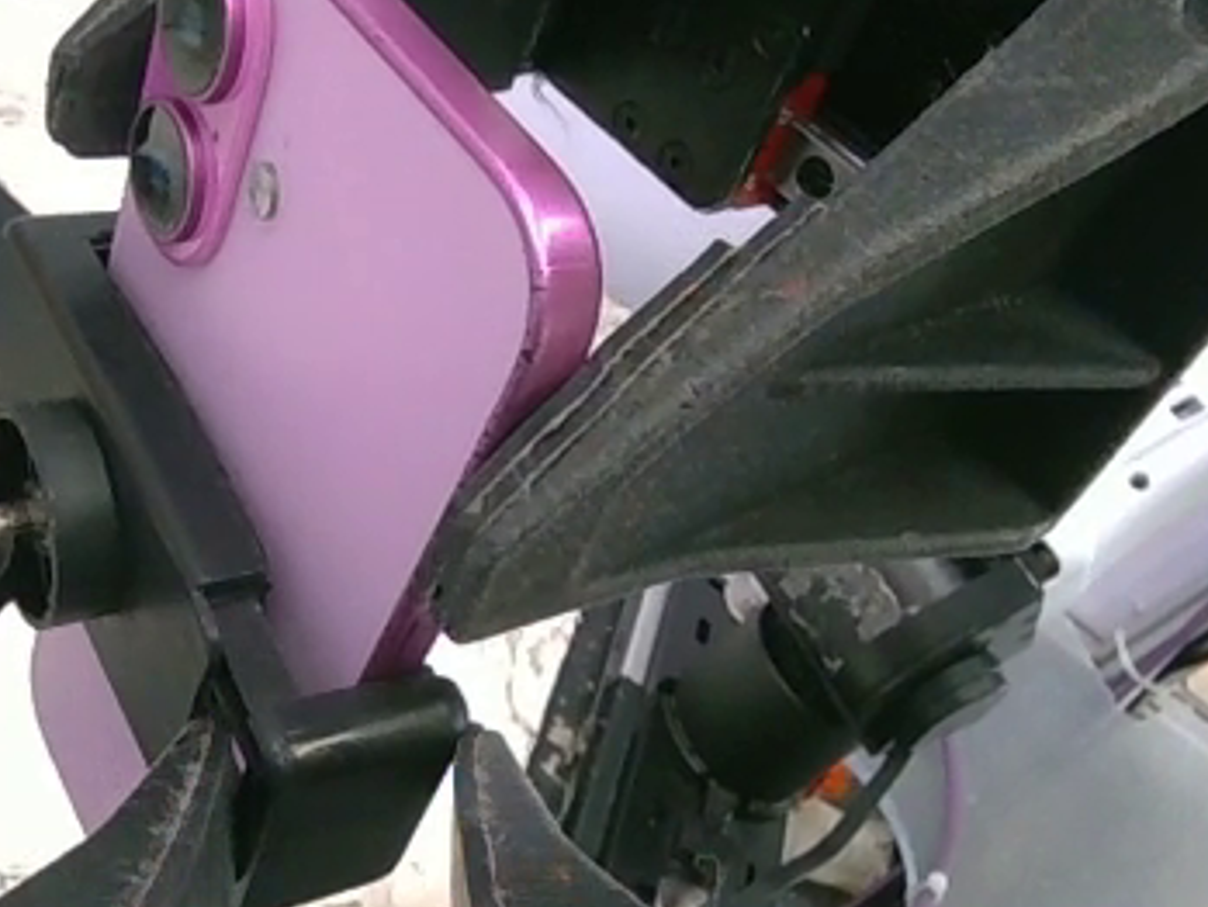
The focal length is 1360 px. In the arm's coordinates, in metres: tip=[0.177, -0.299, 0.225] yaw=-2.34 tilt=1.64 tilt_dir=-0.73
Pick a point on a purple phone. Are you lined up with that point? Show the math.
Purple phone: at (361, 268)
Going straight down, the gripper lands at: (344, 760)
Gap right in the image ≈ -0.023 m
Gap up in the image ≈ 0.019 m
Image right, in the arm's axes = (cos(yaw), sin(yaw)) = (cos(-2.34), sin(-2.34)) = (-0.696, -0.718)
Image up, in the arm's axes = (-sin(yaw), cos(yaw)) = (0.718, -0.696)
Move = gap right × image right + gap up × image up = -0.023 × (-0.696, -0.718) + 0.019 × (0.718, -0.696) = (0.030, 0.003) m
New position = tip + move = (0.177, -0.299) + (0.030, 0.003) = (0.207, -0.296) m
Length of the move = √(0.030² + 0.003²) = 0.030 m
Lined up (within 0.02 m)? 0.030 ≥ 0.02, so no
